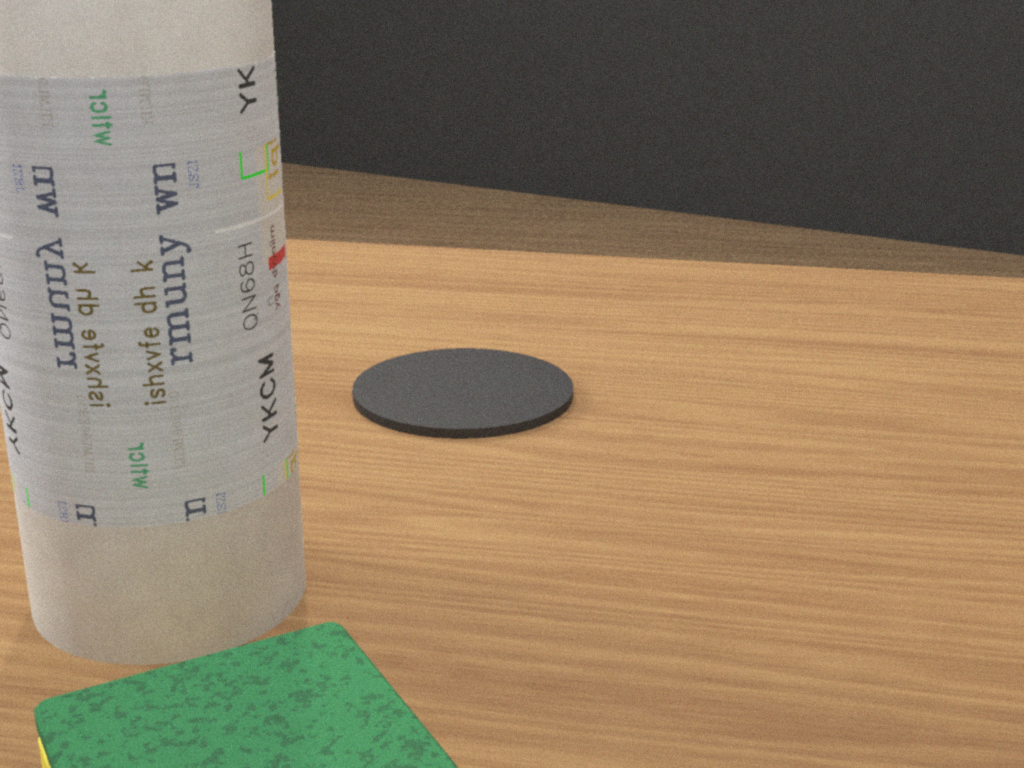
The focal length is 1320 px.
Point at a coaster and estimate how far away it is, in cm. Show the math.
Position in the image: (462, 393)
Opposite edges: (352, 393), (573, 393)
Size in pixels = 573 - 352 = 221 px
Actual size ≈ 8.5 cm
Depth = focal length × actual size / size in pixels = 1320 × 8.5 / 221 = 50.8 cm
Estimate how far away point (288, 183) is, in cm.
399.6
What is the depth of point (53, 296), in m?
0.31
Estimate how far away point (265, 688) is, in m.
0.28
